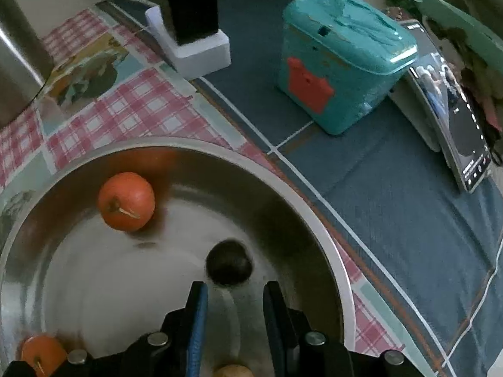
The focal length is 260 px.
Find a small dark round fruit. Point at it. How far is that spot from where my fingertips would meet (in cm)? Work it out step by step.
Where the fingertips would meet: at (235, 294), depth ≈ 12.9 cm
Small dark round fruit: at (228, 263), depth ≈ 14.7 cm
Ahead = object depth - fingertip depth = 14.7 - 12.9 = 1.8 cm
Right of the fingertips ≈ -0.4 cm
Down from the fingertips ≈ -1.3 cm
Distance = √(ahead² + right² + down²) = √(1.8² + (-0.4)² + (-1.3)²) = 2.3 cm
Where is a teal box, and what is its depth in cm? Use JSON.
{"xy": [345, 53], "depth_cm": 11.6}
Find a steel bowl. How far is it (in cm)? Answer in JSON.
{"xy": [84, 282], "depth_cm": 16.3}
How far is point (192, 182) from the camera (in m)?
0.166
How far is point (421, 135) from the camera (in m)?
0.190
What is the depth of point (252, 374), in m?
0.146
